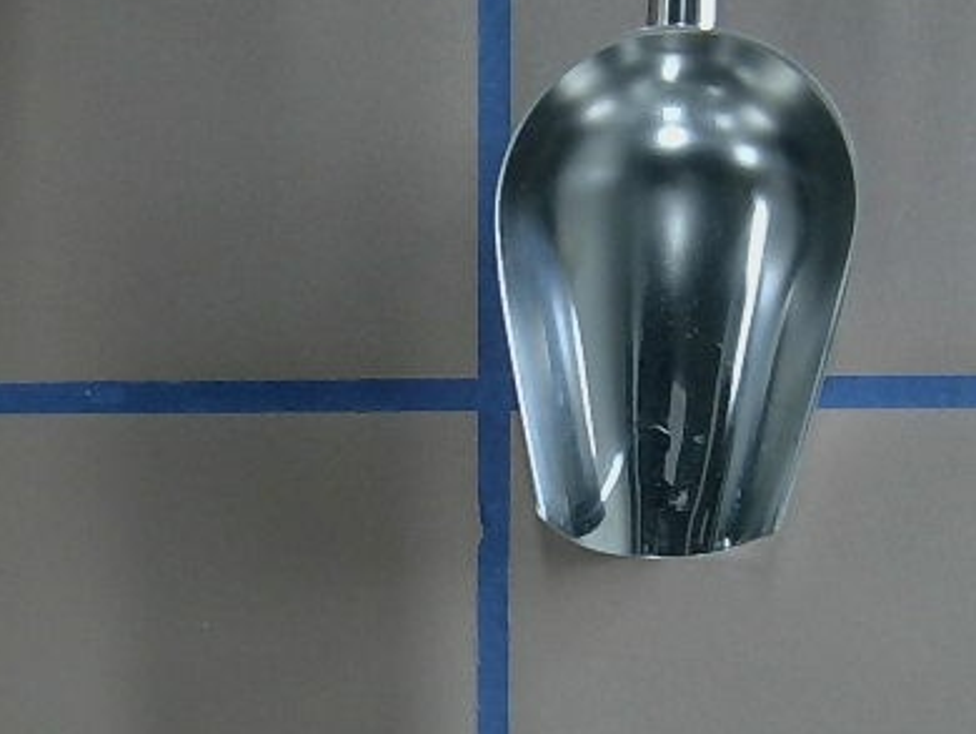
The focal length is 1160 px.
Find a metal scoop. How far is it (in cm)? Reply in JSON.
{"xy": [676, 204], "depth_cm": 31.4}
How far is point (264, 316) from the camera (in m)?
0.359
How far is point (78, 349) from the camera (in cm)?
36.2
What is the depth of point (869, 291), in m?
0.350
